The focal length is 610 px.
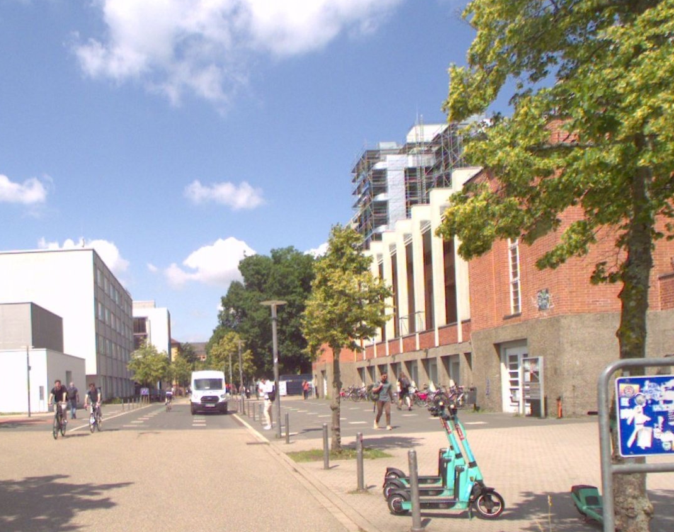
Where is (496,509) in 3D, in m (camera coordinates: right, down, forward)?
(1.62, 2.53, 6.71)

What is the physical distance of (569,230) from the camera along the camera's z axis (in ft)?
15.3

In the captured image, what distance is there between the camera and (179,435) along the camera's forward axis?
17439mm

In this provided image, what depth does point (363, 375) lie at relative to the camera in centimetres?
5174

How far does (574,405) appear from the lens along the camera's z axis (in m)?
20.3

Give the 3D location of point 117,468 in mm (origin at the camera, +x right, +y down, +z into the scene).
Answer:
(-3913, 3555, 10132)

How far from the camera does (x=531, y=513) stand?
6.84 m

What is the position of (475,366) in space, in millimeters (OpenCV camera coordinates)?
(5150, 3995, 25852)

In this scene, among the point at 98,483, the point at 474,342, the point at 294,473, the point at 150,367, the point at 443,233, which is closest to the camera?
the point at 443,233

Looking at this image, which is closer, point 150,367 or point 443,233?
point 443,233

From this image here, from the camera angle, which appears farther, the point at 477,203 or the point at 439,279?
the point at 439,279

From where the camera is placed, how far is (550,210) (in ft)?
18.7

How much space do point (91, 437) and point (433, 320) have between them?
30143 millimetres

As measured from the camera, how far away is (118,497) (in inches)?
292

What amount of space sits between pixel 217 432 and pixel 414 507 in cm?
1390

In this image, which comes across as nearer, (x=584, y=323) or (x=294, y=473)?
(x=294, y=473)

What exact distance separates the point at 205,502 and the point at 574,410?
15317 mm

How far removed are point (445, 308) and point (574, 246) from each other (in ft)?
101

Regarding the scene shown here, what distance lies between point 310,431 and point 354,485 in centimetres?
981

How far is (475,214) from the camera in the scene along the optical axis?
230 inches

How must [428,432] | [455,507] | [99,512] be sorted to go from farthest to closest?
[428,432]
[455,507]
[99,512]

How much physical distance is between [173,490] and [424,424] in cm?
1199

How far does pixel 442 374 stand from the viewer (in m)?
34.7
